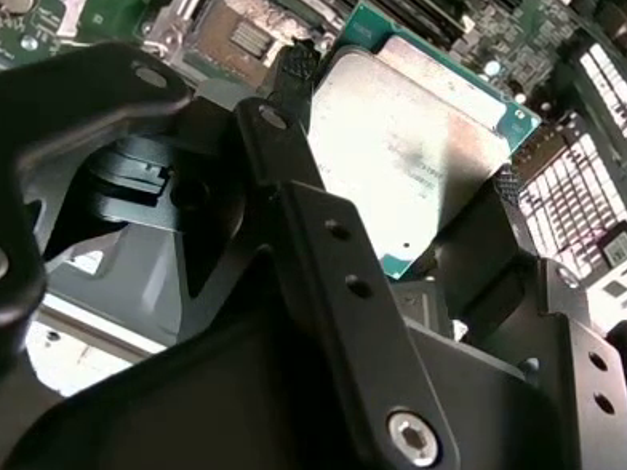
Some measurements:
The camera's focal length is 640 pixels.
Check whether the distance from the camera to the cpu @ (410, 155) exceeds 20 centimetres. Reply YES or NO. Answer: NO
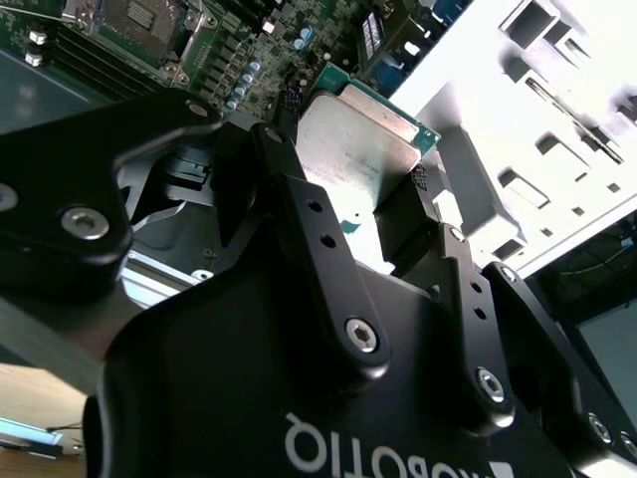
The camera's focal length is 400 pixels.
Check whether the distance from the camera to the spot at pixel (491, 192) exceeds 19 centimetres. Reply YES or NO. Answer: YES
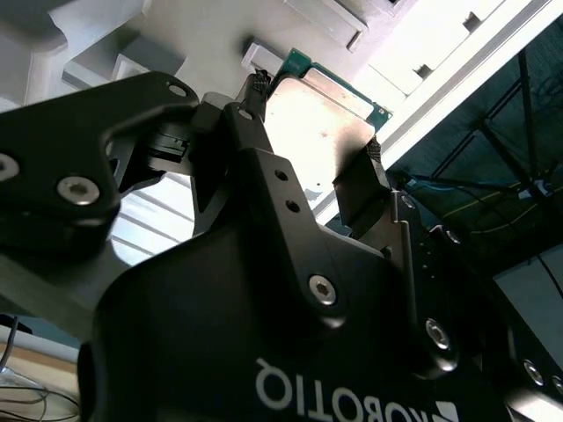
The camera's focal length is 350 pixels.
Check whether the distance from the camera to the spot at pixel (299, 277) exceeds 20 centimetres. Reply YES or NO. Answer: NO
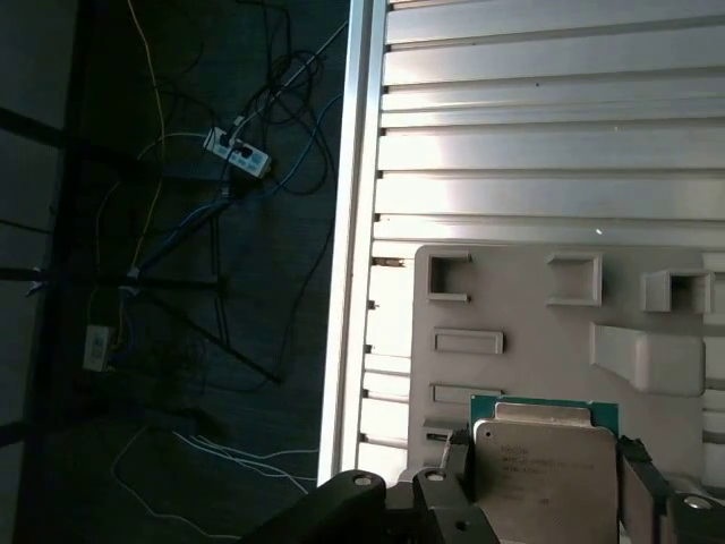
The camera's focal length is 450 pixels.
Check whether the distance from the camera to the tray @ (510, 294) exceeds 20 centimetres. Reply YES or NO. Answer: YES
